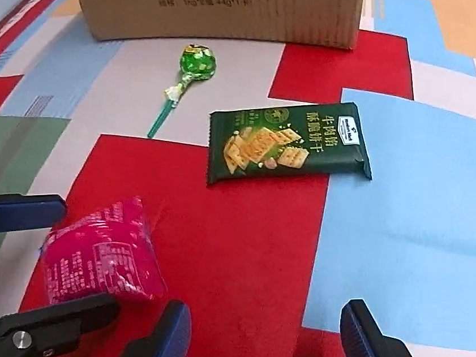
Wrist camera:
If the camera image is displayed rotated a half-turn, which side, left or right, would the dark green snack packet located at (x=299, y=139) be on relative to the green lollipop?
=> left
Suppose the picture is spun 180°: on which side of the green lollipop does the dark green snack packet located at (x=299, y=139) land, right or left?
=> left
